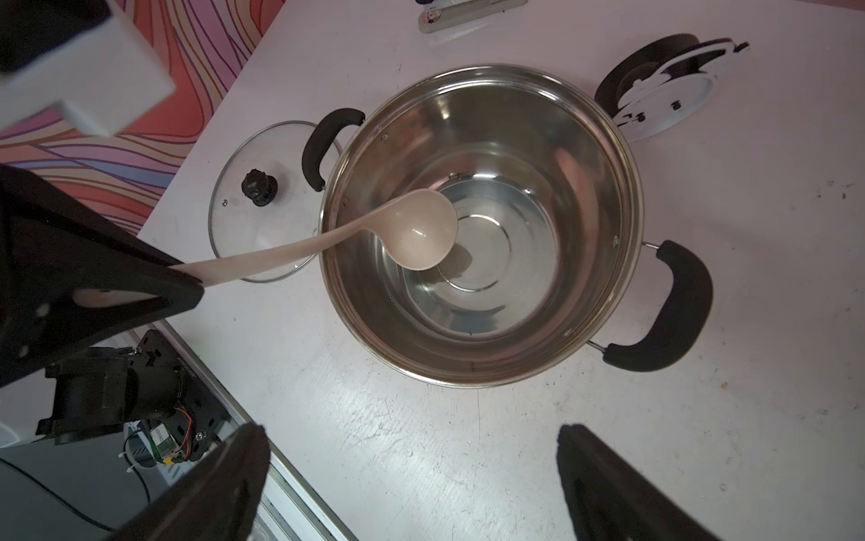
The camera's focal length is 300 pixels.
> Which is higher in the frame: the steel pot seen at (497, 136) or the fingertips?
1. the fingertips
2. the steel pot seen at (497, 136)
2
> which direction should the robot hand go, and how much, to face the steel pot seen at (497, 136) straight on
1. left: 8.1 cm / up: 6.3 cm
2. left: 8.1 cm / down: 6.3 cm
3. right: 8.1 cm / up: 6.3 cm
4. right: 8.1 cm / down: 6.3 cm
3
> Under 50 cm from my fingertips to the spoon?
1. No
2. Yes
2
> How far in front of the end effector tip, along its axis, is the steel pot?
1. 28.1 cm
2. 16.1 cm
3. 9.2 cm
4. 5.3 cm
1
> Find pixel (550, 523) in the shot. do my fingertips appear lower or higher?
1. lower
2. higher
2
